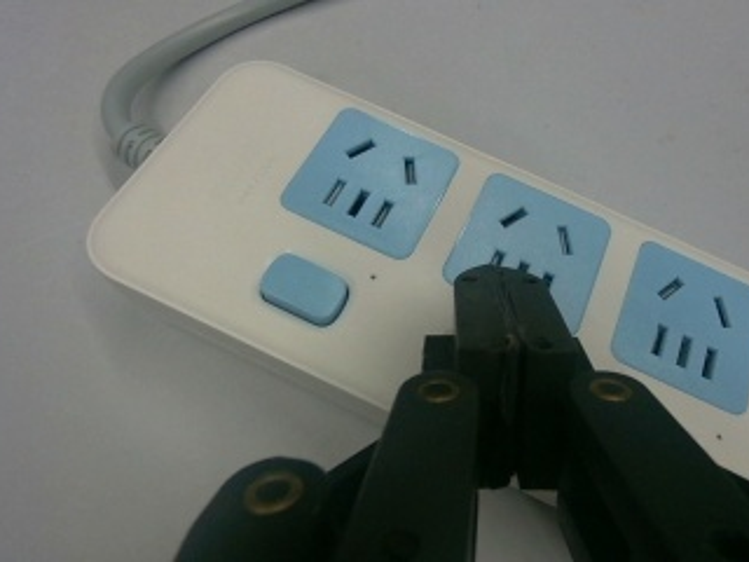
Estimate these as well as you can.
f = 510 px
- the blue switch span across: 0.011 meters
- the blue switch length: 0.019 meters
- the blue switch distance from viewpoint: 0.110 meters
